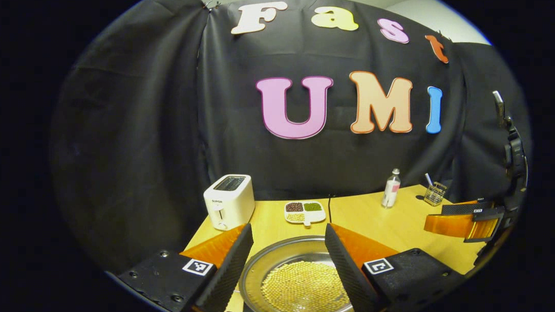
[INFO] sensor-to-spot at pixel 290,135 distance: 26 in
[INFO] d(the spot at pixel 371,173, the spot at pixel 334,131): 11 in
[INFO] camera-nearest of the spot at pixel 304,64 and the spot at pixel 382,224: The spot at pixel 382,224
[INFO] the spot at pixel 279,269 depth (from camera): 11 in
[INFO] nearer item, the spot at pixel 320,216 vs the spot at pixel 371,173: The spot at pixel 320,216
